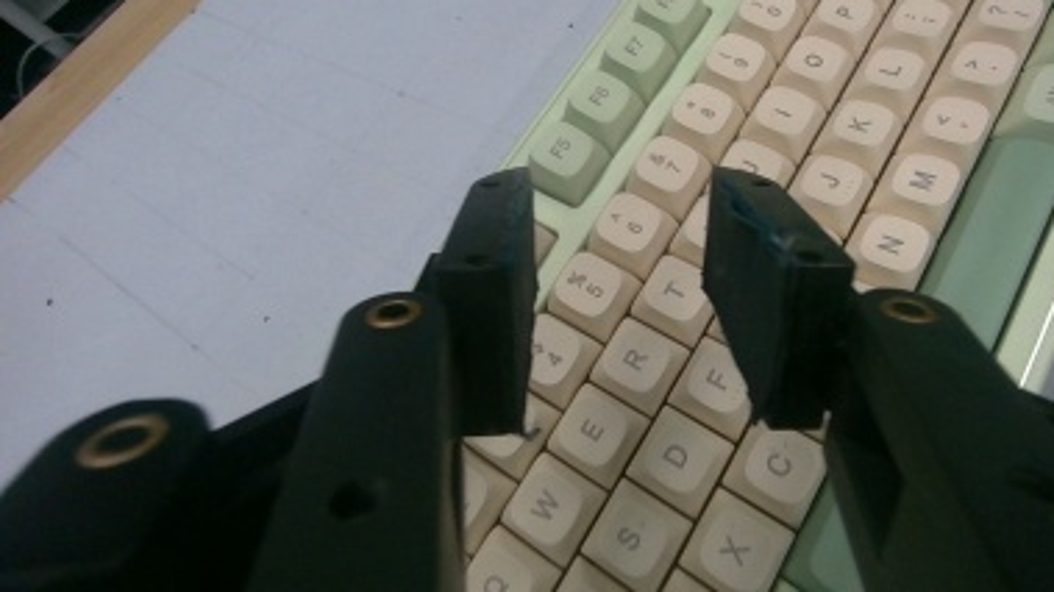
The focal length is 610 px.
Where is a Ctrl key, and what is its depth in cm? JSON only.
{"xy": [565, 154], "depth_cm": 16.1}
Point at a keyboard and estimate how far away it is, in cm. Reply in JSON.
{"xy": [916, 68], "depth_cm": 15.5}
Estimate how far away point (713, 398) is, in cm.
13.2
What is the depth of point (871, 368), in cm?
7.3
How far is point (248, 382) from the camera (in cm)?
19.9
